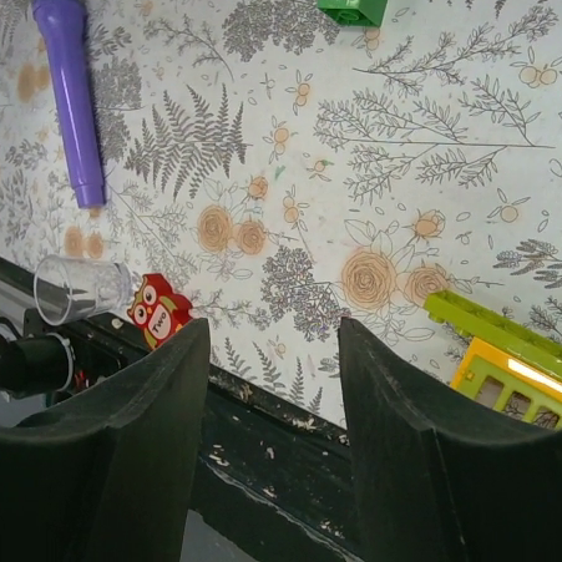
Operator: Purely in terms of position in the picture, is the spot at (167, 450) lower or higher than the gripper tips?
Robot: lower
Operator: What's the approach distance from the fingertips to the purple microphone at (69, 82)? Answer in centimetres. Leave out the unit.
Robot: 36.9
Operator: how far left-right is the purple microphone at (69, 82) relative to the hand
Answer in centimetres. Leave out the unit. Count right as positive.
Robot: -20.8
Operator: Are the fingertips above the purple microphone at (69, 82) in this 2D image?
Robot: no
